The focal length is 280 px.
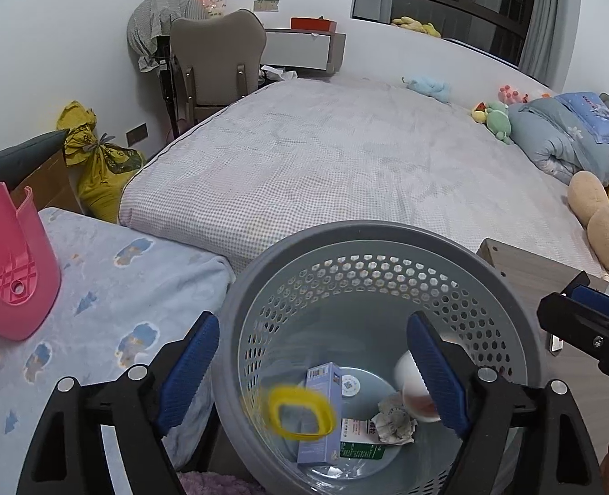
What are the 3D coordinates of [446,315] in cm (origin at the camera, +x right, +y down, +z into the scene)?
(15.8, 7.6, 27.5)

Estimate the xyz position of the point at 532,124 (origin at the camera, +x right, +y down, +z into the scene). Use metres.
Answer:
(1.094, -0.596, 0.897)

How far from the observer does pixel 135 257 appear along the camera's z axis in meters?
0.45

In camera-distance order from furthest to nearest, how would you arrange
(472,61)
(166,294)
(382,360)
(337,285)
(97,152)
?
(472,61), (97,152), (166,294), (382,360), (337,285)

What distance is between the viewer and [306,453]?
0.889ft

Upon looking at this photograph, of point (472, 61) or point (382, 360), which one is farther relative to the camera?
point (472, 61)

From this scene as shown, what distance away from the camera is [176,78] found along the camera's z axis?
1087 mm

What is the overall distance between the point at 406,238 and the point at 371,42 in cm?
159.7

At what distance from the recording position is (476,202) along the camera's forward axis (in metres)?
0.55

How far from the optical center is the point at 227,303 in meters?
0.18

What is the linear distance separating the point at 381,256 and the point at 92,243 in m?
0.55

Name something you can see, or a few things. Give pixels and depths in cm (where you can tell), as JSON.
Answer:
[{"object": "blurred yellow ring", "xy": [300, 411]}, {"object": "pink stool", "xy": [9, 275]}, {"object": "cup", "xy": [406, 374]}, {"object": "bed", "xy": [356, 157], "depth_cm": 61.1}, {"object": "grey perforated bin", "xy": [356, 230], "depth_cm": 26.5}]

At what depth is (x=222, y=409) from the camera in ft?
0.42

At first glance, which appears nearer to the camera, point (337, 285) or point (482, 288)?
point (482, 288)

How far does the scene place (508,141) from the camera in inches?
39.11

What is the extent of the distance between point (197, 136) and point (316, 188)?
1.231 feet

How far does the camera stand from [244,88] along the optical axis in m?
1.09

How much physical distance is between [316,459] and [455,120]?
4.335ft
